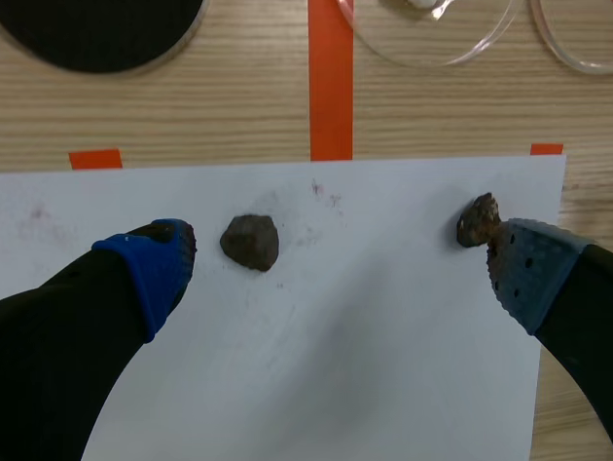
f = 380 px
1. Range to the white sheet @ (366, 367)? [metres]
about 0.204 m
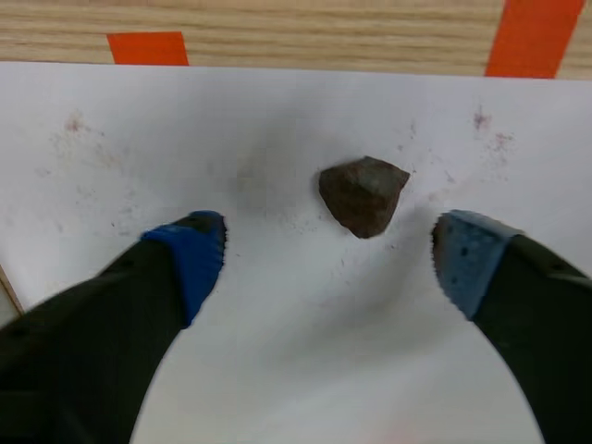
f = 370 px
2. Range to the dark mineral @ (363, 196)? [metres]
about 0.101 m
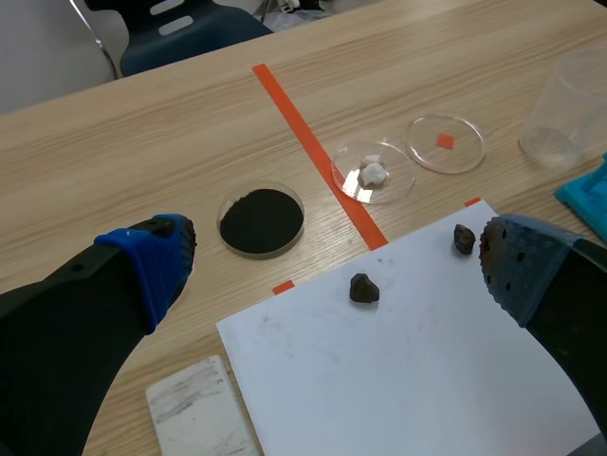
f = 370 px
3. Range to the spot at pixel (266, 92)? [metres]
about 0.484 m
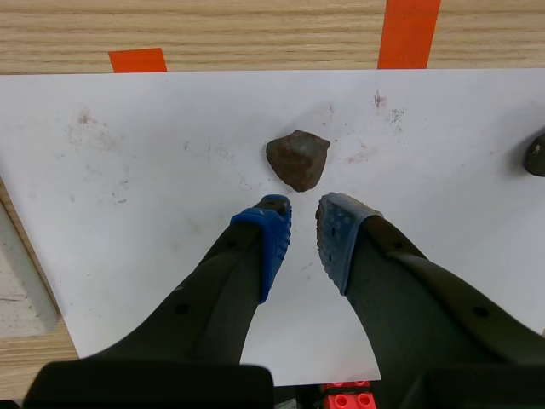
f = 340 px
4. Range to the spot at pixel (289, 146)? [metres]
about 0.129 m
